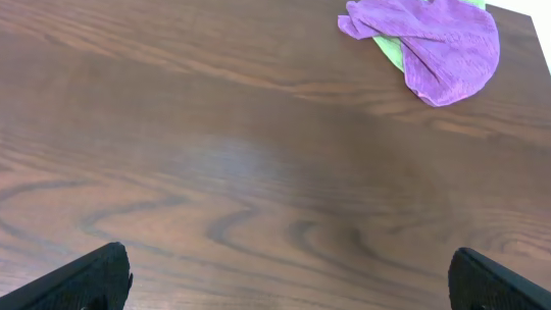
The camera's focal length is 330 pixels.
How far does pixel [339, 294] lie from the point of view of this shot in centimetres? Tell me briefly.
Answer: The distance between the lens and pixel [339, 294] is 38.0 cm.
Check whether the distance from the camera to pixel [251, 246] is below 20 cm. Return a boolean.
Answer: false
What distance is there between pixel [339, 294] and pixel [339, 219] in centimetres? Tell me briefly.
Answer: Between pixel [339, 294] and pixel [339, 219], the distance is 8.7 cm.
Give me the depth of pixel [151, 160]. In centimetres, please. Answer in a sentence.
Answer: From the viewpoint of this photo, pixel [151, 160] is 40.5 cm away.
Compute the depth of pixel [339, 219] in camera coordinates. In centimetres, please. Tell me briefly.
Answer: The depth of pixel [339, 219] is 41.7 cm.
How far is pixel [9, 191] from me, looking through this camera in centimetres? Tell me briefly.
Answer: Judging by eye, pixel [9, 191] is 36.3 cm from the camera.
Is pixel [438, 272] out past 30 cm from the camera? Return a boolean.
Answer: true
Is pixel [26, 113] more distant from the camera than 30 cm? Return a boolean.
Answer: true
